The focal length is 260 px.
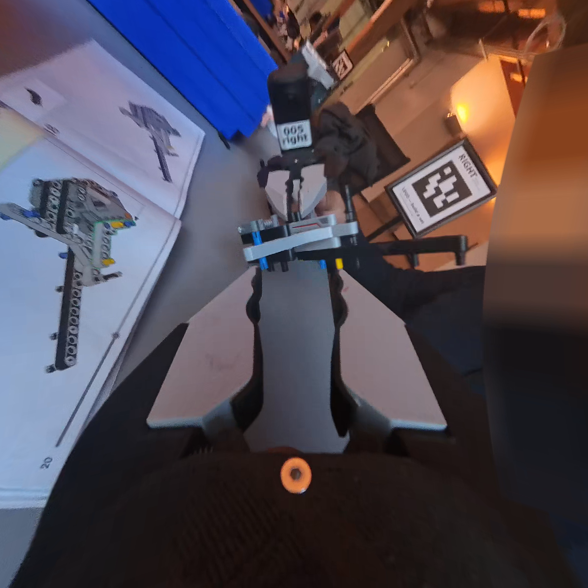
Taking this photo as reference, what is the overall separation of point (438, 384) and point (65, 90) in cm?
32.7

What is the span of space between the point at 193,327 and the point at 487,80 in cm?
653.8

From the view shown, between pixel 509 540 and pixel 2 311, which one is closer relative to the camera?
pixel 509 540

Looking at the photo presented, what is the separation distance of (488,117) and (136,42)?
6.259 metres

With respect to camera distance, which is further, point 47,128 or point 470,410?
point 47,128

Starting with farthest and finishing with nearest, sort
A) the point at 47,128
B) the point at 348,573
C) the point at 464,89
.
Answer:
the point at 464,89, the point at 47,128, the point at 348,573

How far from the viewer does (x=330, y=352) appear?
31.8 centimetres

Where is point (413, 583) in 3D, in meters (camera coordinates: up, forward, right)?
(-0.043, 0.038, 0.018)

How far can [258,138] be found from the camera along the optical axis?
51.6 centimetres

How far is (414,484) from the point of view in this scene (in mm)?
48

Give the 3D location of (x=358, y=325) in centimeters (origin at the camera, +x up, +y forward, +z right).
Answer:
(-1.1, 9.3, 2.3)

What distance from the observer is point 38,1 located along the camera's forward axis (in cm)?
24.5

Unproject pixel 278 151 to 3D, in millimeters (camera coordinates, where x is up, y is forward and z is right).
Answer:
(314, 575, -32)

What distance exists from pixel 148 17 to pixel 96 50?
0.089 meters

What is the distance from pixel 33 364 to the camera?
11.9 centimetres

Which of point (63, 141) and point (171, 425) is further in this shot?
point (63, 141)

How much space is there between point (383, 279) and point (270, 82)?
341 mm

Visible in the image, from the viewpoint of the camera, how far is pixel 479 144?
4.753 m

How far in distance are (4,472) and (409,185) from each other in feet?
3.778

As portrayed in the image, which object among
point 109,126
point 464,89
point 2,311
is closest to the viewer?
point 2,311

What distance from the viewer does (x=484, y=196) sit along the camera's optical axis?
896 millimetres

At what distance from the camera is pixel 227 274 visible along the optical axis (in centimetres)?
25.1

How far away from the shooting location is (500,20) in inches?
151.02
